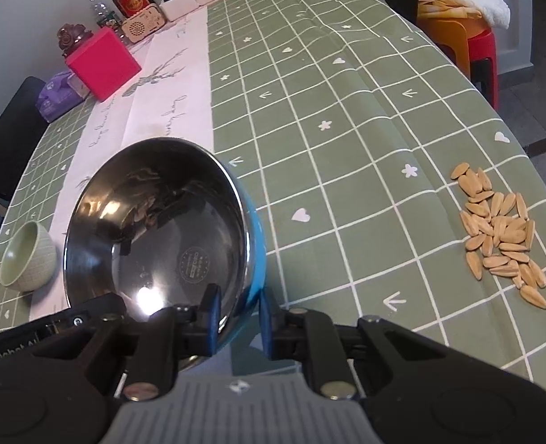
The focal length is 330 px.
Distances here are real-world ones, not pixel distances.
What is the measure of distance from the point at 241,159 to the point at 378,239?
17.1 cm

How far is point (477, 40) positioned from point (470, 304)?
78.9 centimetres

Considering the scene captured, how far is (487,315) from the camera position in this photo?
0.596ft

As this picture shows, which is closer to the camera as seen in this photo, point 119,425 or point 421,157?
point 119,425

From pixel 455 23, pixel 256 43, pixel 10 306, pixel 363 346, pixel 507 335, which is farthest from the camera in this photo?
pixel 455 23

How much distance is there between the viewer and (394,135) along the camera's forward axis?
0.285 m

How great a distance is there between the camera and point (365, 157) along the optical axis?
0.937ft

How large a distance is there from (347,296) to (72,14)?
3.528 feet

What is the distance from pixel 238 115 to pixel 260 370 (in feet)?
0.950

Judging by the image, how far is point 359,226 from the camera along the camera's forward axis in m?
0.255

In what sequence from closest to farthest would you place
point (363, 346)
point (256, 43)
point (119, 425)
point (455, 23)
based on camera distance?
1. point (119, 425)
2. point (363, 346)
3. point (256, 43)
4. point (455, 23)

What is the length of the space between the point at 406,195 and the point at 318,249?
0.082 metres

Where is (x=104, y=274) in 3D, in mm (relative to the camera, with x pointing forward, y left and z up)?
(177, 97, -31)

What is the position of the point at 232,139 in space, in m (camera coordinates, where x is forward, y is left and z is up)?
(0.369, 0.044, 0.092)

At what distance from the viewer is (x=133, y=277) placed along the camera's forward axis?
18.2 cm

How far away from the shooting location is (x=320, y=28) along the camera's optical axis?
43.7 cm

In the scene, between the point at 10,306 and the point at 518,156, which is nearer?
the point at 518,156

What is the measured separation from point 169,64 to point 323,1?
0.316 m

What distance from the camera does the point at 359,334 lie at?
8.7cm

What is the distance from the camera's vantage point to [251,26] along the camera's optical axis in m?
0.535

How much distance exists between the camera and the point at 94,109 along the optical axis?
2.029 feet

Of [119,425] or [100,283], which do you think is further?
[100,283]

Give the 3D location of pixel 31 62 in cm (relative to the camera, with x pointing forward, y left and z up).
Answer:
(82.7, 81.2, 54.9)
